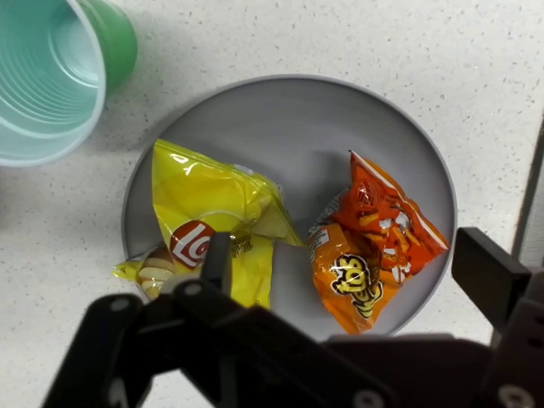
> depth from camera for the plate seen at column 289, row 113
30 cm
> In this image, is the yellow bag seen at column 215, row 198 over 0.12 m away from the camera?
yes
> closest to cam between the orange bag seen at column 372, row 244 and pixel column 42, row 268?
the orange bag seen at column 372, row 244
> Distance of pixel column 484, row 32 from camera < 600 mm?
yes
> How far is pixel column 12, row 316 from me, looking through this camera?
38 cm
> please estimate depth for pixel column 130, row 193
32 cm
